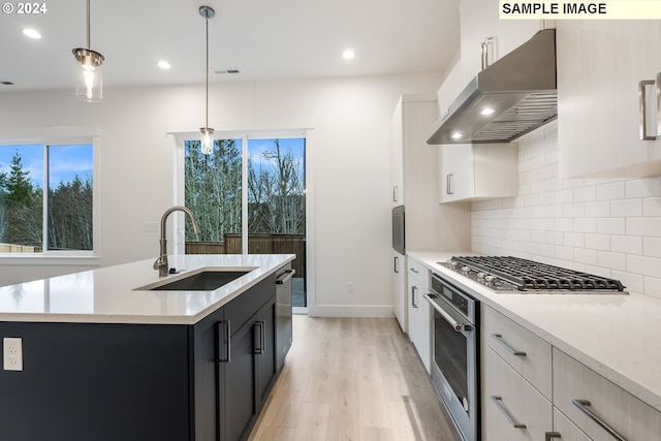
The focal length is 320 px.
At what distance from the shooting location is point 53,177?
14.6 feet

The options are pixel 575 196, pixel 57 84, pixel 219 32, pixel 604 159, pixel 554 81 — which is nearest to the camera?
pixel 604 159

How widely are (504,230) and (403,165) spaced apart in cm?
115

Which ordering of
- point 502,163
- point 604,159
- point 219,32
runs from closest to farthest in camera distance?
point 604,159 → point 502,163 → point 219,32

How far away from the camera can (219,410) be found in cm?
128

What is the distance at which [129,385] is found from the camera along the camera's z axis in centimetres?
108

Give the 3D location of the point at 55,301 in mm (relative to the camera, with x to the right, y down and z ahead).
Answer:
(-1056, 309, 1218)

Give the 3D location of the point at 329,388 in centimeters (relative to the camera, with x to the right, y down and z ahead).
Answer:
(0, 119, 224)

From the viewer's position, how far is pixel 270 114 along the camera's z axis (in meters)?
4.03

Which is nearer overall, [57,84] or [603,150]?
[603,150]

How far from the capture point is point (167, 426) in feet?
3.51

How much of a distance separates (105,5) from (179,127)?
1.60 m

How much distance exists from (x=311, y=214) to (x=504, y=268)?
101 inches

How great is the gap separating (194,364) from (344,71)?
3621 mm

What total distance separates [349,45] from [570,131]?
8.73 feet

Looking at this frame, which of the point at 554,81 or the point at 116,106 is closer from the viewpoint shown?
the point at 554,81

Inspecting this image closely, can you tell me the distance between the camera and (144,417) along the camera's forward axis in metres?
1.07

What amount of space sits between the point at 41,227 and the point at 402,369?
5114 mm

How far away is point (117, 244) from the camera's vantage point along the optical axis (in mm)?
4215

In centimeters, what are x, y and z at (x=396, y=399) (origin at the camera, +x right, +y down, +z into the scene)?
(44, 119, 211)

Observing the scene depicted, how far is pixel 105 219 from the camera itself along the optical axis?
13.9 ft

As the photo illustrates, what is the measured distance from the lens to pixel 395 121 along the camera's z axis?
3.57 m
